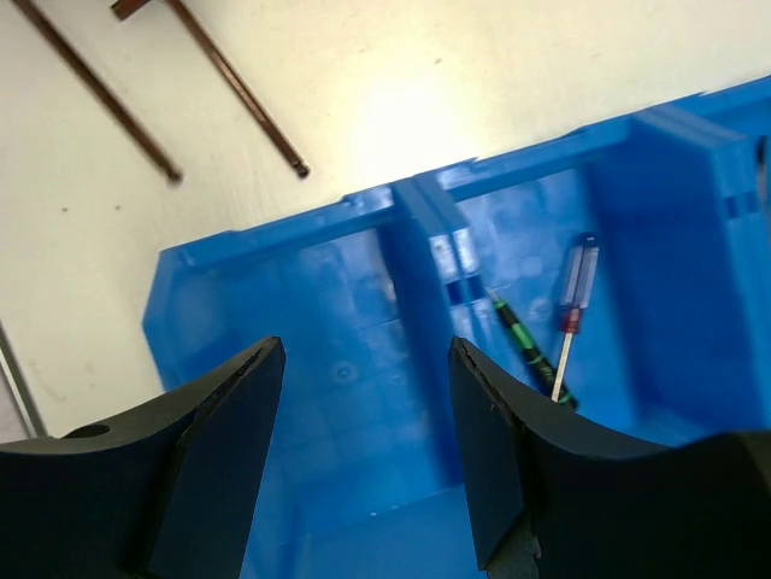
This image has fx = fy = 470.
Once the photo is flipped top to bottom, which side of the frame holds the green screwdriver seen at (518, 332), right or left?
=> right
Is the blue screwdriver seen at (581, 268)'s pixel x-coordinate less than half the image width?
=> no
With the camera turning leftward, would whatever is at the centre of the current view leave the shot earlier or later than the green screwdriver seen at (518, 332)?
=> later
